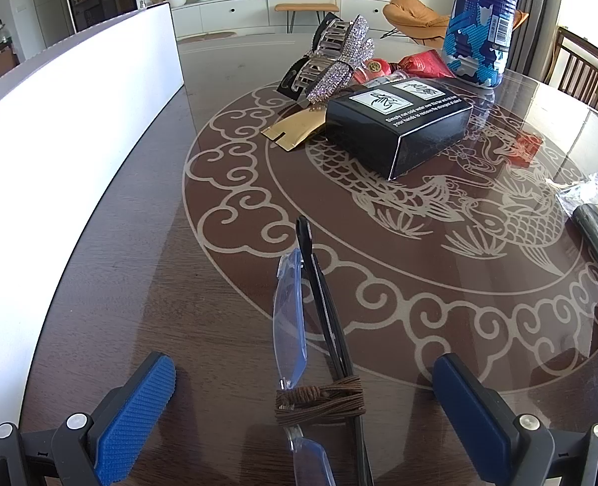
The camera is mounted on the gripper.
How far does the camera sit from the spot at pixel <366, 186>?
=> Maybe 7.0 in.
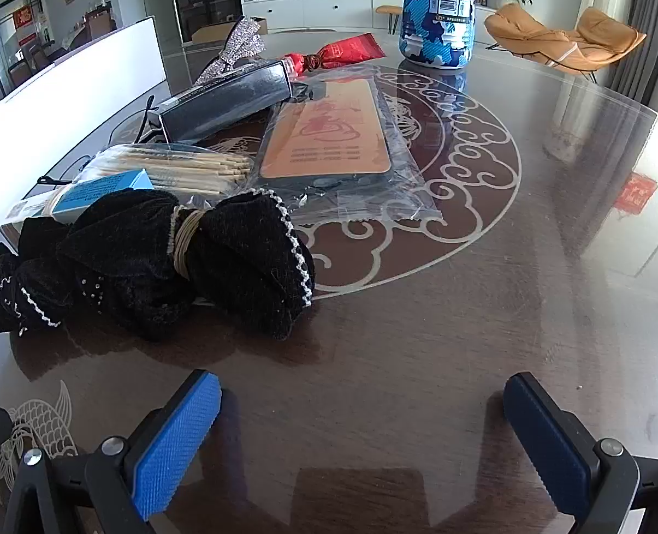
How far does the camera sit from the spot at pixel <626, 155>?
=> Maybe 8.5 in.
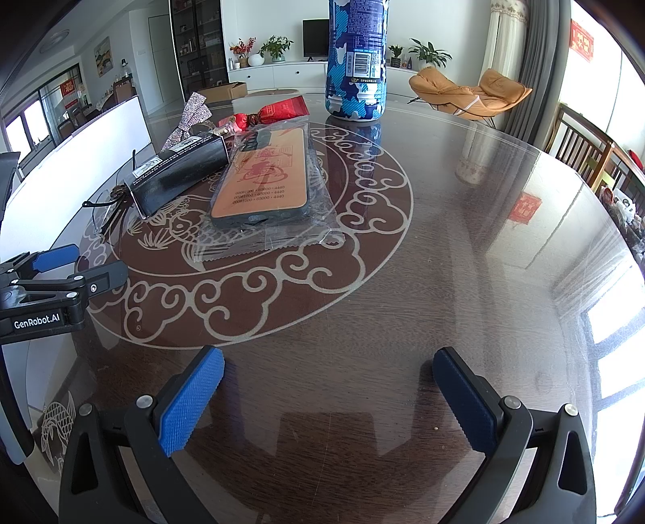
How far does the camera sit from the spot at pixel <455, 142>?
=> Maybe 11.5 in.
